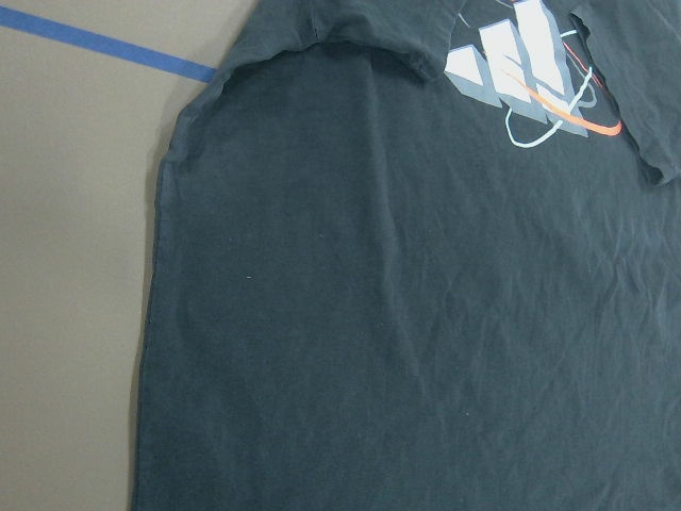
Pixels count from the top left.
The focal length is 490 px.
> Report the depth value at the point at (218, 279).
11.2 in.
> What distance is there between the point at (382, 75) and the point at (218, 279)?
7.2 in.
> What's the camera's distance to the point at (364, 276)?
12.9 in.
